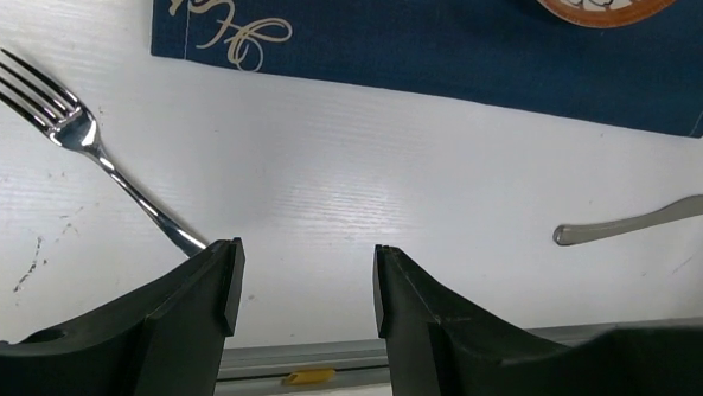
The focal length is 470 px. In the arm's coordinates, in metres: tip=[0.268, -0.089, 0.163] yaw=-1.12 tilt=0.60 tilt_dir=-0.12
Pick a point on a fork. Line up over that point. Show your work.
Fork: at (75, 132)
Going straight down, the gripper lands at: (229, 139)
Gap right in the image ~ -0.082 m
Gap up in the image ~ 0.012 m
Image right, in the arm's axes = (cos(yaw), sin(yaw)) = (cos(-1.12), sin(-1.12)) = (0.436, -0.900)
Image up, in the arm's axes = (-sin(yaw), cos(yaw)) = (0.900, 0.436)
Move = gap right * image right + gap up * image up = -0.082 * (0.436, -0.900) + 0.012 * (0.900, 0.436) = (-0.025, 0.079) m
Target = tip + move = (0.268, -0.089) + (-0.025, 0.079) = (0.243, -0.010) m
Length of the move = sqrt((-0.025)**2 + 0.079**2) = 0.083 m
Lined up before the move (within 0.02 m)? 0.083 >= 0.02, so no
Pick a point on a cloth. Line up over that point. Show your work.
Cloth: at (419, 19)
Going straight down, the gripper lands at: (229, 139)
Gap right in the image ~ 0.119 m
Gap up in the image ~ 0.068 m
Image right, in the arm's axes = (cos(yaw), sin(yaw)) = (cos(-1.12), sin(-1.12)) = (0.436, -0.900)
Image up, in the arm's axes = (-sin(yaw), cos(yaw)) = (0.900, 0.436)
Move = gap right * image right + gap up * image up = 0.119 * (0.436, -0.900) + 0.068 * (0.900, 0.436) = (0.113, -0.077) m
Target = tip + move = (0.268, -0.089) + (0.113, -0.077) = (0.381, -0.166) m
Length of the move = sqrt(0.113**2 + (-0.077)**2) = 0.137 m
Lined up before the move (within 0.02 m)? 0.137 >= 0.02, so no
